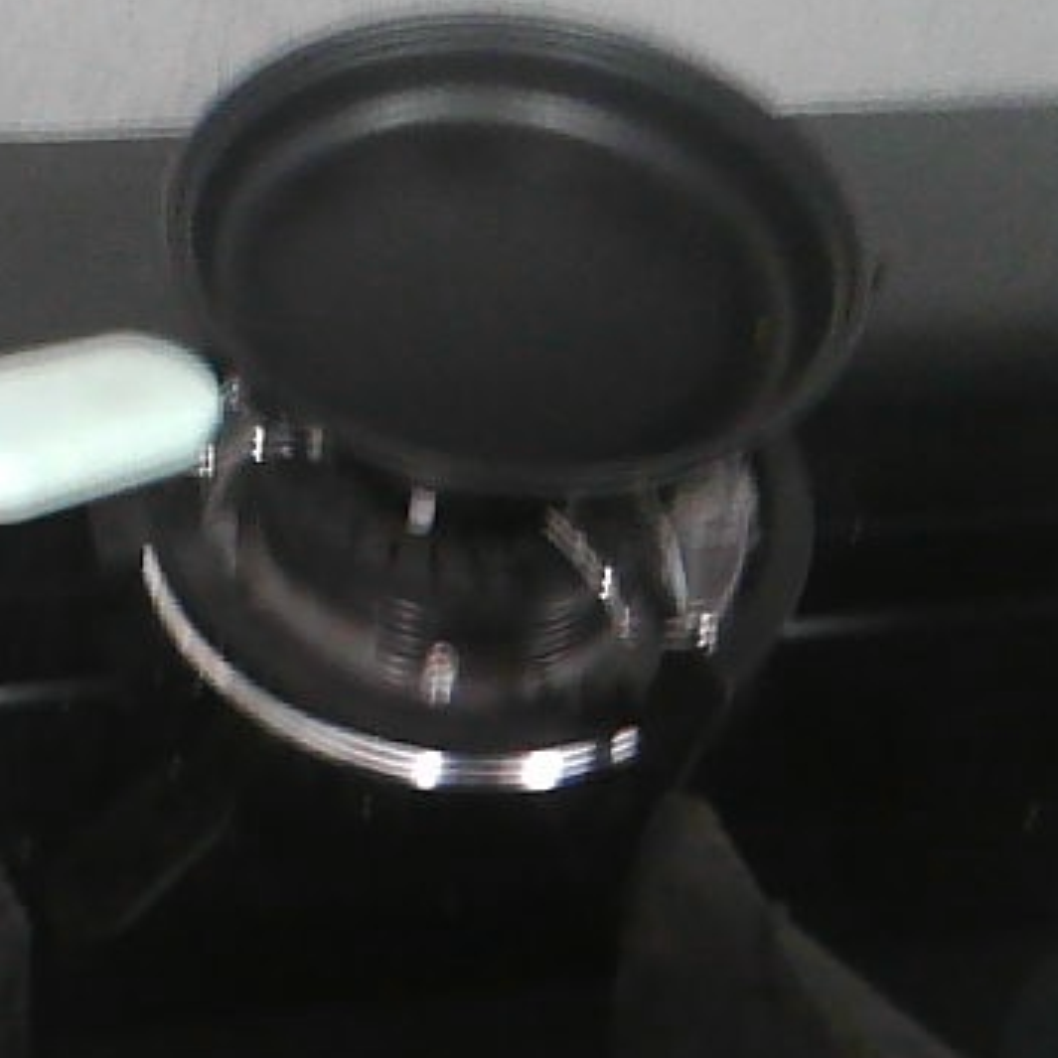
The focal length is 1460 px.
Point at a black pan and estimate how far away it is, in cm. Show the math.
Location: (511, 251)
Edges: (174, 254), (862, 254)
Apparent size = 862 − 174 = 688 px
Actual size ≈ 16.0 cm
Depth = focal length × actual size / apparent size = 1460 × 16.0 / 688 = 34.0 cm
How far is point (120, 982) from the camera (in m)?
0.325
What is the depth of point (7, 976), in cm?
11.2
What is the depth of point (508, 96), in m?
0.379
